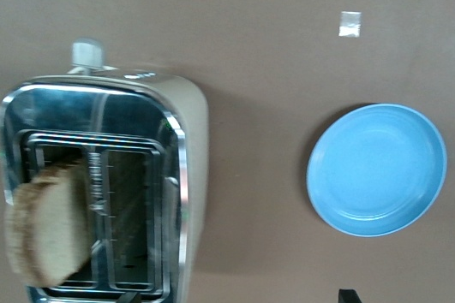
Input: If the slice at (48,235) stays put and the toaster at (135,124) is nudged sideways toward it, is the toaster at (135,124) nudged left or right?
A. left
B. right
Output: A
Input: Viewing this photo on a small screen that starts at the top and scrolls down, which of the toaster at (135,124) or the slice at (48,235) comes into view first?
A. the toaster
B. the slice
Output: A
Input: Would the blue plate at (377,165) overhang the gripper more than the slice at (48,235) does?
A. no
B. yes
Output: B
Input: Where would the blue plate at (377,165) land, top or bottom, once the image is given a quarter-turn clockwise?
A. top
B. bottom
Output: B
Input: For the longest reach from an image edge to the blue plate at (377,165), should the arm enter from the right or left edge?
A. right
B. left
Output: B
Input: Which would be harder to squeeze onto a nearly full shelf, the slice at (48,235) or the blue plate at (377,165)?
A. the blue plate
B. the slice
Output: A
